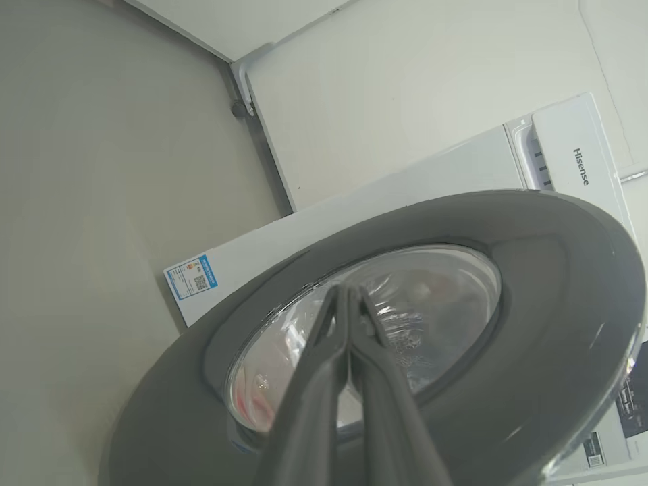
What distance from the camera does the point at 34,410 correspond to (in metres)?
0.42

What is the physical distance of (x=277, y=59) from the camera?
3.729 feet

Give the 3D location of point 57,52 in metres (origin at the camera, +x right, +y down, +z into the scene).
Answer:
(-0.432, -0.308, 0.549)

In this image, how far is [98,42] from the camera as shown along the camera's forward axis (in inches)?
24.57

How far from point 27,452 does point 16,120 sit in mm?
446

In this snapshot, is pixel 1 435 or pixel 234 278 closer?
pixel 1 435

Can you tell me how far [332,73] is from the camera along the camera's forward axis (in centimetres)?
106.9

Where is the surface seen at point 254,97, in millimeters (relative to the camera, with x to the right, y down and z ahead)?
(-236, -497, 1163)

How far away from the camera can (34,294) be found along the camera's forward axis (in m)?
0.45

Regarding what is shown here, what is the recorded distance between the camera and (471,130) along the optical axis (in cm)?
93.1

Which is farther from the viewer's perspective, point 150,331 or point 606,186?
point 150,331

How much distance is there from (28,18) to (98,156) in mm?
219

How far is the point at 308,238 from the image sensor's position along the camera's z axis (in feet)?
1.79

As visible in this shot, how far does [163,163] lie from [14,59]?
0.28 meters

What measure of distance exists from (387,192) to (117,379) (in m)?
0.51

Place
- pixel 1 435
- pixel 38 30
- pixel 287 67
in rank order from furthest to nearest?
pixel 287 67
pixel 38 30
pixel 1 435

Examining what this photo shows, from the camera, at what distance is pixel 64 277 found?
489 millimetres

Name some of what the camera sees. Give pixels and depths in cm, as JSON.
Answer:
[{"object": "blue label", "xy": [193, 277], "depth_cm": 65.2}]
